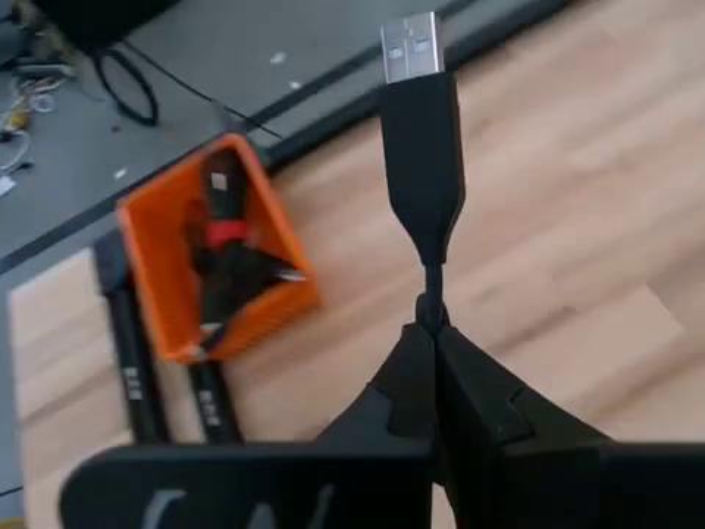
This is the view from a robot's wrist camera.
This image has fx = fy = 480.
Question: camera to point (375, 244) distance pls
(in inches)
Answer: 15.5 inches

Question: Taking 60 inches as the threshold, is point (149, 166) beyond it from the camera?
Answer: Yes

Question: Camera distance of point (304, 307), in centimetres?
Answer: 37.4 centimetres

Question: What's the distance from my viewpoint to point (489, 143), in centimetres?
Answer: 40.0 centimetres

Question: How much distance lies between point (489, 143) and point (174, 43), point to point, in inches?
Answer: 81.5 inches

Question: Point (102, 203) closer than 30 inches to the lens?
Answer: No

